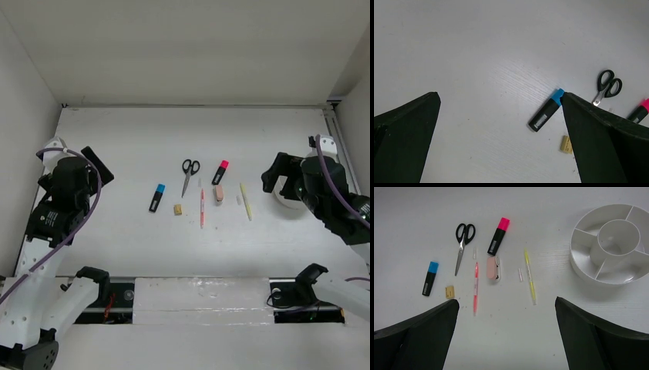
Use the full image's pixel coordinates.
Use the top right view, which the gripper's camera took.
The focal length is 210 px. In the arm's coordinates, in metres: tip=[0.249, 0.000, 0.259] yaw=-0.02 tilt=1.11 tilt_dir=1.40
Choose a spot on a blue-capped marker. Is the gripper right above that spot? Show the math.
Blue-capped marker: at (546, 110)
Spot straight below the gripper: (466, 107)
Offset right in the image ≈ 0.158 m
Offset up in the image ≈ -0.005 m
Image right, in the arm's axes = (cos(yaw), sin(yaw)) = (cos(-0.02), sin(-0.02)) = (1.000, -0.020)
Image up, in the arm's axes = (-sin(yaw), cos(yaw)) = (0.020, 1.000)
Move = offset right × image right + offset up × image up = 0.158 × (1.000, -0.020) + (-0.005) × (0.020, 1.000) = (0.158, -0.008) m
Target = tip + move = (0.249, 0.000) + (0.158, -0.008) = (0.407, -0.008) m
Distance to move = √(0.158² + (-0.008)²) = 0.158 m
Lined up (within 0.02 m)? 0.158 ≥ 0.02, so no
